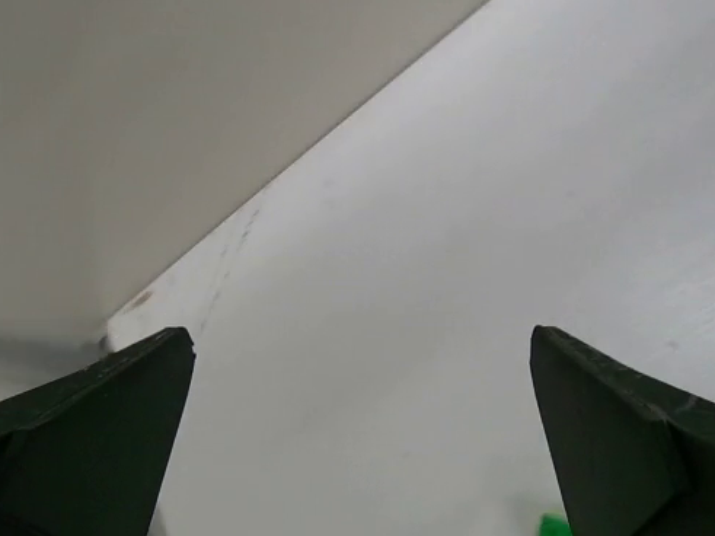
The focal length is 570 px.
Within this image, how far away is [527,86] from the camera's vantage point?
18.56 inches

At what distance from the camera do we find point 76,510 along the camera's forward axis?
0.318 ft

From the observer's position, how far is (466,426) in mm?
422

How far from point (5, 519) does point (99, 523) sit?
0.028 metres

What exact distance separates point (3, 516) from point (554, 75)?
0.478 meters

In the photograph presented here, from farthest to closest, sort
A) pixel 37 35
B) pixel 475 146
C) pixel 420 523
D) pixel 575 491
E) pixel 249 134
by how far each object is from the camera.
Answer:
pixel 249 134 > pixel 475 146 > pixel 420 523 > pixel 37 35 > pixel 575 491

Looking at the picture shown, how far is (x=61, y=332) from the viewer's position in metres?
0.643

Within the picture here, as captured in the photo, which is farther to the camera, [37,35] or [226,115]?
[226,115]

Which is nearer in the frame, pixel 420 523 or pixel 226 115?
pixel 420 523

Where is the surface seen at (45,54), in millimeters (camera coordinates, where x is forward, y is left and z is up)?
(383, 206, 141)

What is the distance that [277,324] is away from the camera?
0.529 metres

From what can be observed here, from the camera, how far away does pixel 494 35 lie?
500 mm

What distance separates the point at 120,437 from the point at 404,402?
0.356 metres

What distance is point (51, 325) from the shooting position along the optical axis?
0.626 m

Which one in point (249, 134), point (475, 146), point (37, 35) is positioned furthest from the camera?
point (249, 134)

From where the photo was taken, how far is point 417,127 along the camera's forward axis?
51.3 centimetres

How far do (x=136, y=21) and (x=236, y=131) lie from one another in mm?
135

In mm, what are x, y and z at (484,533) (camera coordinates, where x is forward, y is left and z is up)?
(397, -90, -189)

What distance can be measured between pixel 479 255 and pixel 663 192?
0.459ft

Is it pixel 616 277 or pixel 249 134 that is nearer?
pixel 616 277

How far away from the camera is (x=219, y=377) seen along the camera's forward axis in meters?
0.545

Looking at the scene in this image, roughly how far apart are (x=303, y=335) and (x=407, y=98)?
0.237 meters

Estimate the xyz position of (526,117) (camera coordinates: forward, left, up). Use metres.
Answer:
(0.465, -0.139, 0.124)
